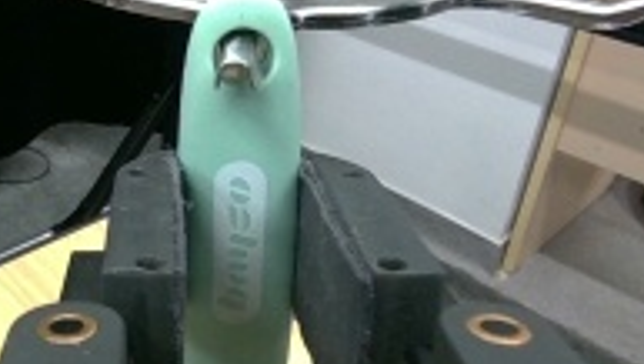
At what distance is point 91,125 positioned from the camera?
6.542 ft

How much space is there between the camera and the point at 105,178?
1.614 metres

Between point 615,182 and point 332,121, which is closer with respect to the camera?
point 332,121

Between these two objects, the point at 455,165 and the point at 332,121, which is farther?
the point at 332,121

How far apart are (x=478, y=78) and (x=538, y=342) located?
1.567m

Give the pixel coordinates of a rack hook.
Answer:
(238,58)

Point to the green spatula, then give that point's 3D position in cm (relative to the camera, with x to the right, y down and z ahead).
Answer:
(238,268), at (-1.2, 1.2, 10.4)

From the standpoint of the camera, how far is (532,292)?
1698mm

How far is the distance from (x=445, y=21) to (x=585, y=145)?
0.367 meters

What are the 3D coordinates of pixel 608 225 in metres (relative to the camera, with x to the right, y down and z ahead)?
(0.691, 0.105, 1.972)

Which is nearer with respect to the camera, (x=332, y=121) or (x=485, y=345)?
(x=485, y=345)

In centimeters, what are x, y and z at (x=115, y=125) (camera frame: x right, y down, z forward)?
(-57.8, -15.9, 196.4)

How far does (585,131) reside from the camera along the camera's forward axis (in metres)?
1.532

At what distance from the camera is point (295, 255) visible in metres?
0.108

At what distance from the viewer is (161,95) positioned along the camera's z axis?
168.4 cm

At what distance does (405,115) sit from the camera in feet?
5.688

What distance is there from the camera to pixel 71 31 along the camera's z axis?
1.735 meters

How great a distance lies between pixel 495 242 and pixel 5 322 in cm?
131.8

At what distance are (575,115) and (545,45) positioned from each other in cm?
15.3
